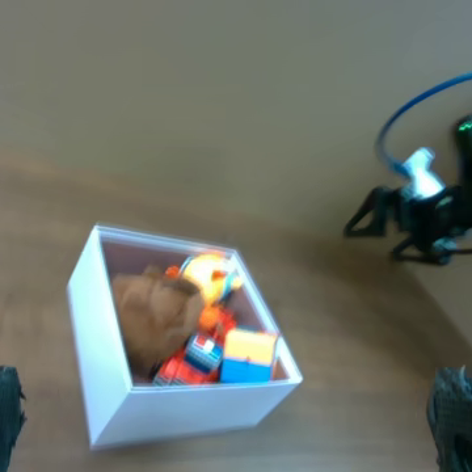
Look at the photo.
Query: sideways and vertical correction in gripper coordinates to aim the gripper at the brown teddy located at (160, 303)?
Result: left: 63mm, then down: 163mm
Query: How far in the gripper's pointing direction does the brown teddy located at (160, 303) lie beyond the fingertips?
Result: 266mm
